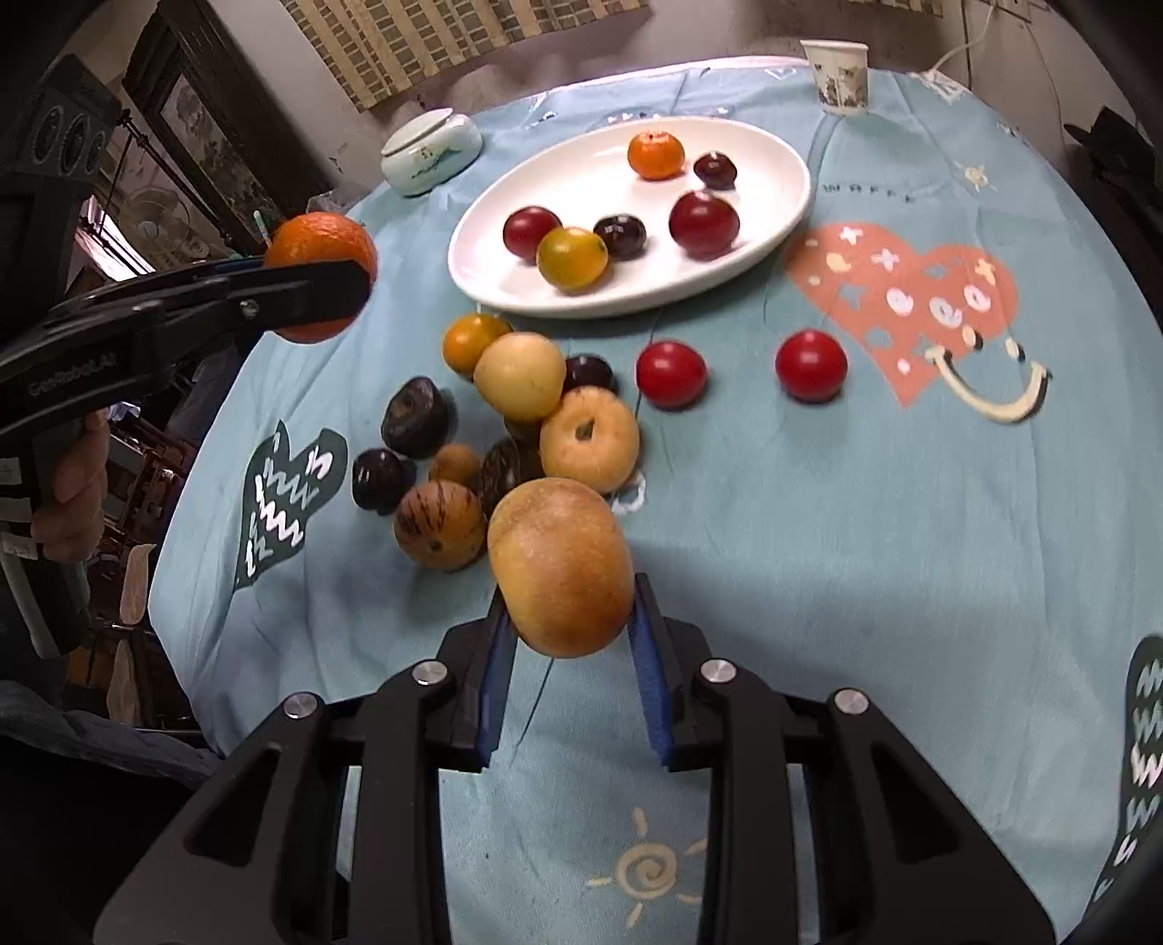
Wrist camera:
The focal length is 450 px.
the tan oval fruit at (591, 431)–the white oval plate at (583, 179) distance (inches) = 10.6
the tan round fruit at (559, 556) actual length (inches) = 1.7
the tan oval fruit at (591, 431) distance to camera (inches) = 7.3
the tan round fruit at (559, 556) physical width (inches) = 1.2
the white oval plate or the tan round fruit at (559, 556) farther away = white oval plate
